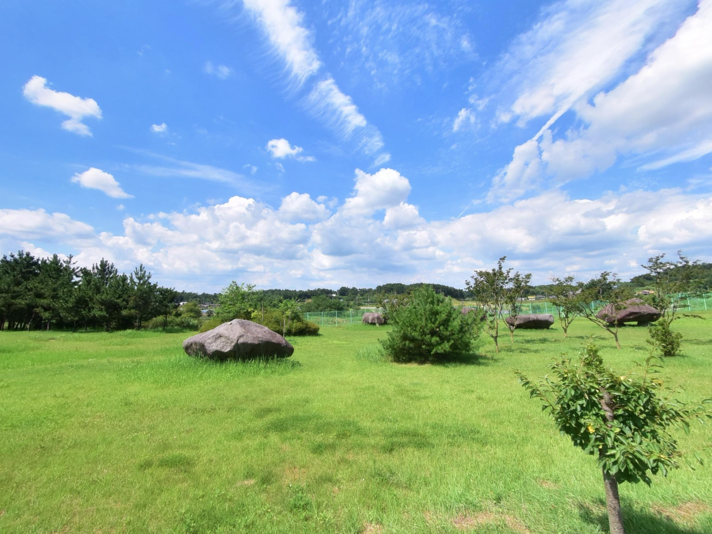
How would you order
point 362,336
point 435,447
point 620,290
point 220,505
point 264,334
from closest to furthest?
point 220,505 < point 435,447 < point 264,334 < point 620,290 < point 362,336

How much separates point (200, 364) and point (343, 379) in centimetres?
453

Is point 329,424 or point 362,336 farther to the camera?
point 362,336

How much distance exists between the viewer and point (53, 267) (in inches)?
1262

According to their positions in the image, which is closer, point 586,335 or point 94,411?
point 94,411

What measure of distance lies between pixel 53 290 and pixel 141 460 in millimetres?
32938

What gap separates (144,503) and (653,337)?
14.1 m

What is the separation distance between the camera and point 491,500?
350 centimetres

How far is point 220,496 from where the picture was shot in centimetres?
350

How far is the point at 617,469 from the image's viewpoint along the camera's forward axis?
242 centimetres

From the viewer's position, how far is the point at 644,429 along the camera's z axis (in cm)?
259

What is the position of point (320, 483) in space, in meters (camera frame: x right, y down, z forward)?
(-0.39, 2.29, 3.80)

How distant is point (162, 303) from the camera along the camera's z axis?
96.9 ft

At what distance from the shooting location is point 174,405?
6.77 m

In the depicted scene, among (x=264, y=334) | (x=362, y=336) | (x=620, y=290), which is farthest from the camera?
(x=362, y=336)

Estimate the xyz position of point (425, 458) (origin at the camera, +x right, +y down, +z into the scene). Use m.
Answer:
(0.81, 2.33, 4.45)

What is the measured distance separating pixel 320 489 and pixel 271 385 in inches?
205

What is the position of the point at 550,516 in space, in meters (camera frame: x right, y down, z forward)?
(1.64, 2.14, 3.20)

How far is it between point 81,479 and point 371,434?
3545 mm

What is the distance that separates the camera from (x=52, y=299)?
27813mm

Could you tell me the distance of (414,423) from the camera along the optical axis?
5758mm

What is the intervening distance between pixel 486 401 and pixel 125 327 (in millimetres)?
31709

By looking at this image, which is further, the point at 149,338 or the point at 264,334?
the point at 149,338
